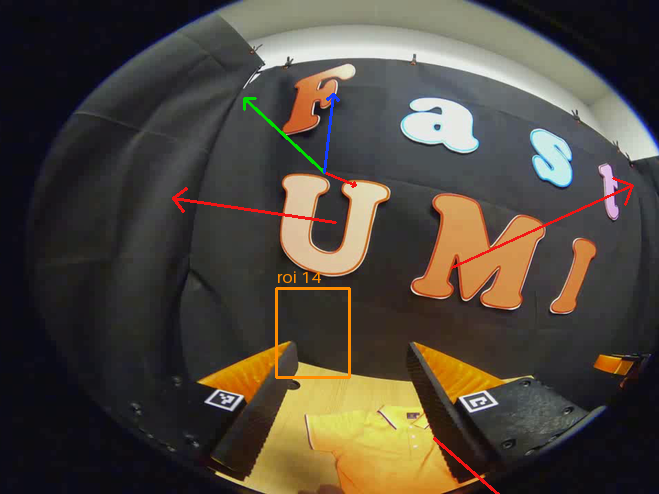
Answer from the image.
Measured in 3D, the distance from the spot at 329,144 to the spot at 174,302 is 77.1 centimetres.
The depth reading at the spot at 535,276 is 42.2 centimetres.
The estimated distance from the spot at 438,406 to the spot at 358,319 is 59.6 centimetres.
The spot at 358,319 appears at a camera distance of 63.6 centimetres.
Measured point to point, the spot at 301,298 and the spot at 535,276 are 74.5 centimetres apart.
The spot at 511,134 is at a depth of 42.1 centimetres.
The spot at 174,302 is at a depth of 58.0 centimetres.
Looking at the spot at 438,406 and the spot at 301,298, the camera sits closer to the spot at 438,406.
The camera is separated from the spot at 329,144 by 62.9 centimetres.
